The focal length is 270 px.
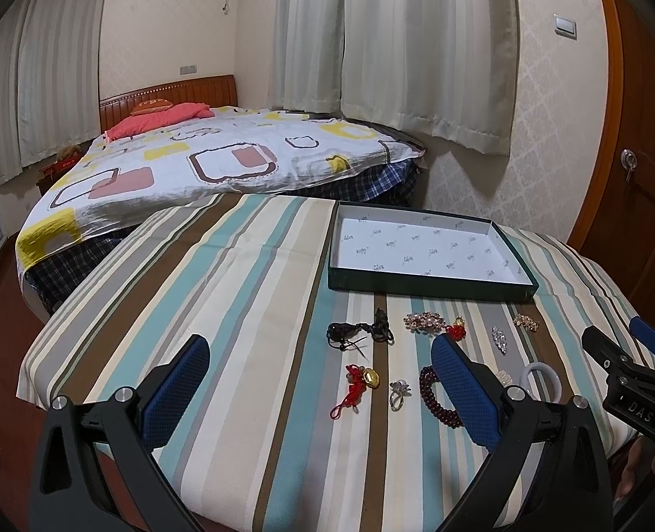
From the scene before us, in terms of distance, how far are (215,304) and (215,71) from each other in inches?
109.64

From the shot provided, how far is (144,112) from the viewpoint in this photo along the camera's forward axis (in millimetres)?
1496

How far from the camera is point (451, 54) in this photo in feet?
2.267

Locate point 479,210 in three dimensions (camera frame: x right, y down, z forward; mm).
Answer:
(627, -225, 960)

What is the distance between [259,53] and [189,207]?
215.0 centimetres

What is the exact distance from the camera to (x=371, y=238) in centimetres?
45.7

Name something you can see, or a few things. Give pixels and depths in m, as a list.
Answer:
- red tassel charm (358,381): 0.236 m

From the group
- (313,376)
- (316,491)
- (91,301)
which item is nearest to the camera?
(316,491)

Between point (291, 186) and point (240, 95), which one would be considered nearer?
point (291, 186)

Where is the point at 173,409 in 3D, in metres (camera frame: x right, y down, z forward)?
(-0.052, 0.049, 0.070)

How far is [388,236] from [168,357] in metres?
0.390

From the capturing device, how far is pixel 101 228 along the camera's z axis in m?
0.454

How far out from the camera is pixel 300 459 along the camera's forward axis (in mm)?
179

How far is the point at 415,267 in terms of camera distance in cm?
39.7

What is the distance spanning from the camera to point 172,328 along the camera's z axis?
0.275 meters

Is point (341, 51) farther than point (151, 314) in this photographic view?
Yes

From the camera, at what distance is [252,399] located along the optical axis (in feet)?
0.724

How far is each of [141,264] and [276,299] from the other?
0.250m
